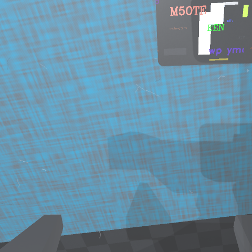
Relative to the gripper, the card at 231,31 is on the right.
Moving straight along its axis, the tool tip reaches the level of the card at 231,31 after 92 mm.
